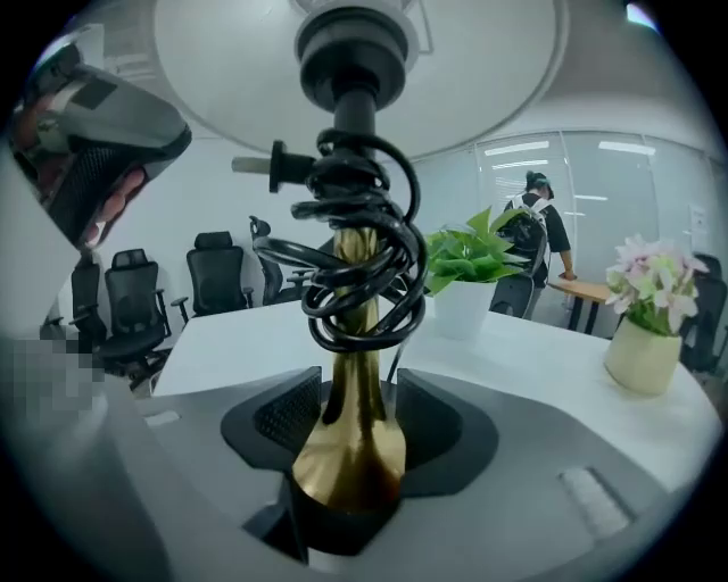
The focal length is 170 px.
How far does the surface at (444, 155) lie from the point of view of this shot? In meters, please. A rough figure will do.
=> 1.83 m
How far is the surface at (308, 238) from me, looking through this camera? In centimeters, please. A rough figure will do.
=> 184 cm
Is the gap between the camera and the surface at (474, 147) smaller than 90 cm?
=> No
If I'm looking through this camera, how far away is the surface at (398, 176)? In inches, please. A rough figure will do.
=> 94 in
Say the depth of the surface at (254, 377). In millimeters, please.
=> 158 mm
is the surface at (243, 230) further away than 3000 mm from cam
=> No
